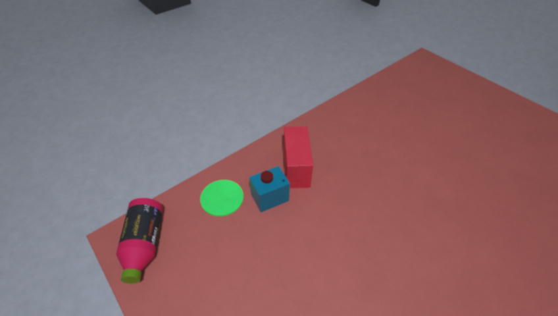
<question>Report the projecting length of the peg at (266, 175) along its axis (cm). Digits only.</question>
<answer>1.0</answer>
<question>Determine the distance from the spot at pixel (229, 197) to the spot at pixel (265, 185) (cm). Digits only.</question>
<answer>9.5</answer>
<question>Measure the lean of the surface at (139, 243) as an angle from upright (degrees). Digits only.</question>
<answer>63</answer>
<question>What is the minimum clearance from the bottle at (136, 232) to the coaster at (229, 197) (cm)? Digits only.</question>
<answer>7.4</answer>
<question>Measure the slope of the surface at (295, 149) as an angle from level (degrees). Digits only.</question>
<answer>0</answer>
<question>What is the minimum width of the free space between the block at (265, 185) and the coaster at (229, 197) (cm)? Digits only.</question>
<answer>1.6</answer>
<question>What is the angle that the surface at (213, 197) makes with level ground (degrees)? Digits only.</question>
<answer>0</answer>
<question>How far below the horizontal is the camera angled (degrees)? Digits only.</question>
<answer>49</answer>
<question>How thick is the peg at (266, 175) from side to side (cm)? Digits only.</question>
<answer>2.5</answer>
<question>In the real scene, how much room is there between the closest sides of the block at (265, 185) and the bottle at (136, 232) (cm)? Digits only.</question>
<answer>17.5</answer>
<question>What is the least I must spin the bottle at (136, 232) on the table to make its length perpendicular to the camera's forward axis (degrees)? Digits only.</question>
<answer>85</answer>
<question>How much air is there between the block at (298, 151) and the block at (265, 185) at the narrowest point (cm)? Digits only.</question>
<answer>0.9</answer>
